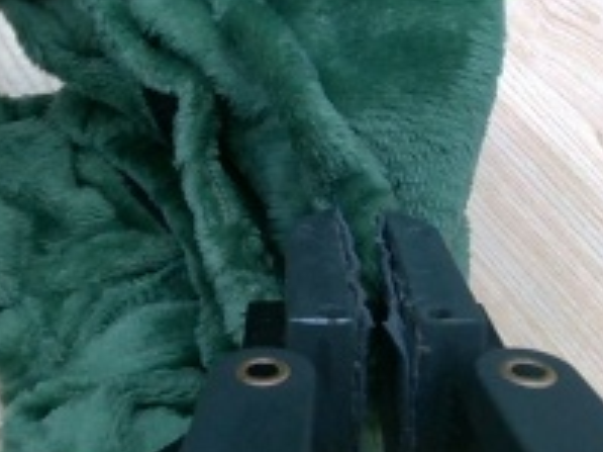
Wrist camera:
The camera sees pixel (237, 16) at a depth of 12cm.
distance from pixel (13, 195) to pixel (4, 77) is roughly 7cm
The real-world distance between pixel (525, 204) and pixel (398, 153) is approximately 14cm.
The image puts pixel (525, 204) at a depth of 23cm.
The estimated depth of pixel (410, 335) from the camera is 8cm.
The estimated depth of pixel (383, 19) from the camera is 11cm.
The camera sees pixel (398, 153) at a depth of 10cm.
